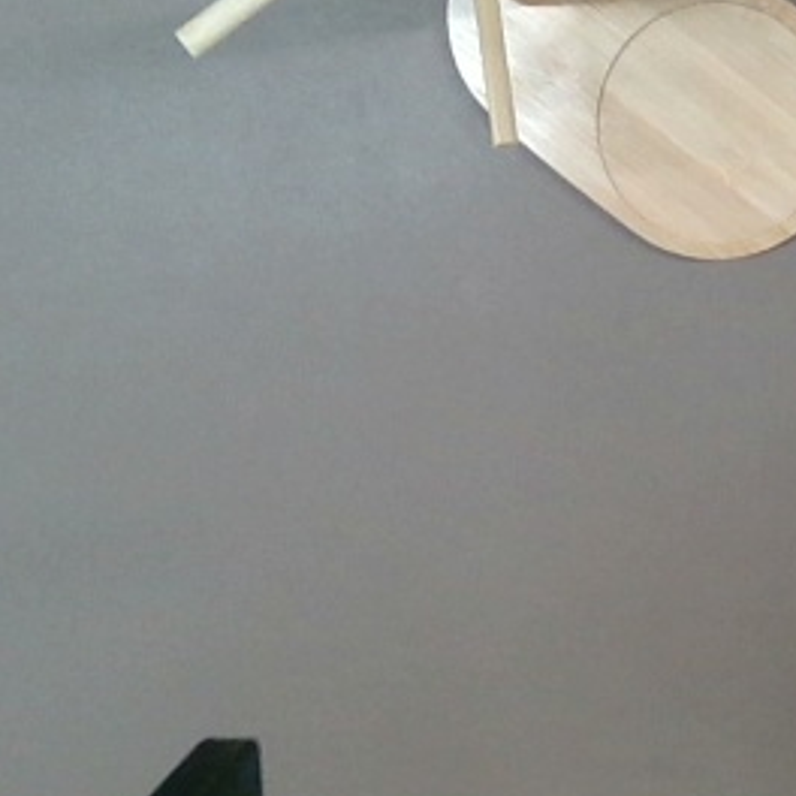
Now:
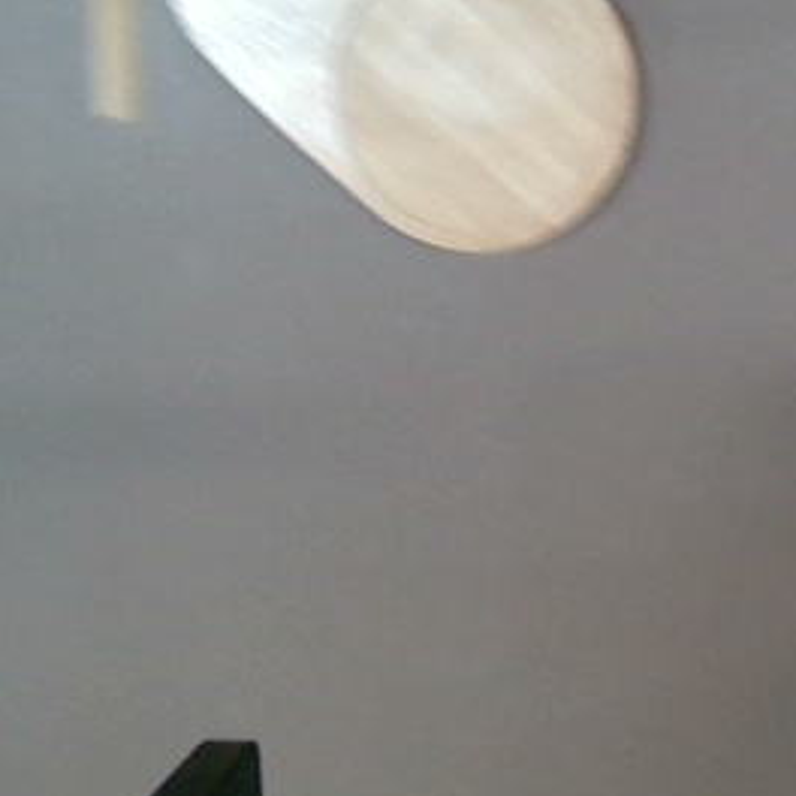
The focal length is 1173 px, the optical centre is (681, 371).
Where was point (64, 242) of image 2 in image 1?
[362, 280]
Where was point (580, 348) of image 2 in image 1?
out of view
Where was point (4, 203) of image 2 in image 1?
[309, 251]
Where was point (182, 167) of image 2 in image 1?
[462, 207]
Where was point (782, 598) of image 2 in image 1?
out of view
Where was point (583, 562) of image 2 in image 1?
out of view
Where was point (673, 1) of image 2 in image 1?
out of view
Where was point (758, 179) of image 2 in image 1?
out of view
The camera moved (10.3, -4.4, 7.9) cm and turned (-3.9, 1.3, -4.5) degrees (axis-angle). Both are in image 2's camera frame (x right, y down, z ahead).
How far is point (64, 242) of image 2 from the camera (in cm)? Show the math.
Match in image 1: (362, 280)
Lens distortion: small
Corrected for the turn = (362, 280) rotated by (3.9, -1.3, 4.5) degrees = (342, 172)
Parallax in x = 342 − 64 = 278 px
Pixels from centre = 342 − 681 = -339 px
Depth = (focal length × move right − pixels from centre × move ahead) ÷ parallax = (1173 × 10.3 − (-339) × 7.9) ÷ 278 = (12081.9 − (-2678.1)) ÷ 278 = 14760 ÷ 278 = 53.1 cm
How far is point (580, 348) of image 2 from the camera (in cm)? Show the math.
Match in image 1: out of view, so can't triangulate
Estimated depth ≈ 53.3 cm
